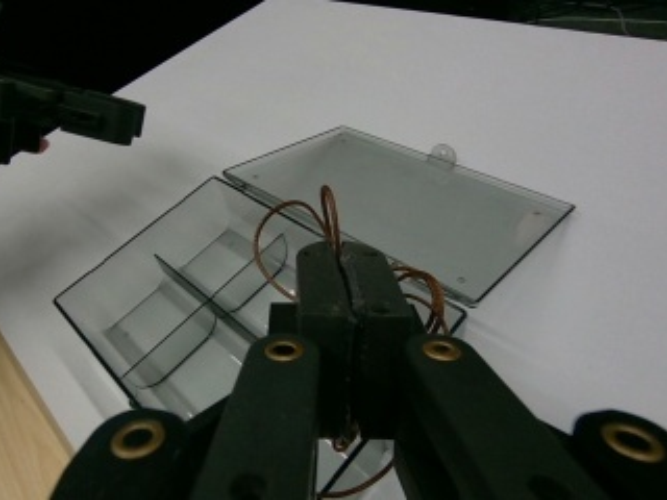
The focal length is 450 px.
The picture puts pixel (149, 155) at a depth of 403 millimetres.
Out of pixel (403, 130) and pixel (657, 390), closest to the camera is pixel (657, 390).
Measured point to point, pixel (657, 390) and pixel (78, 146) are 488 millimetres apart.
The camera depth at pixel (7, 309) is 302 millimetres.
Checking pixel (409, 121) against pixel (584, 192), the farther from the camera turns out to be pixel (409, 121).
